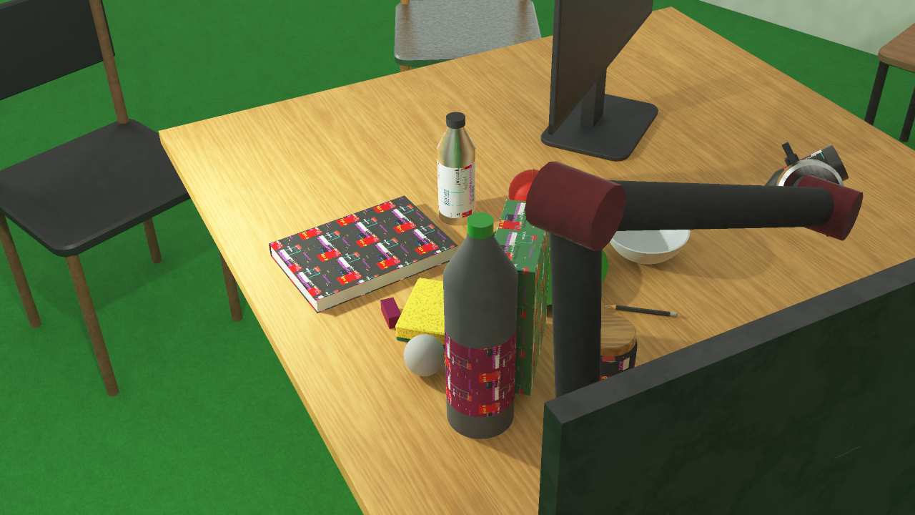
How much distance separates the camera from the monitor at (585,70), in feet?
I'd say 5.7 feet.

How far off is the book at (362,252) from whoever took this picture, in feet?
I'd estimate 5.2 feet.

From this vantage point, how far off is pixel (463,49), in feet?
The camera is 9.8 feet from pixel (463,49).

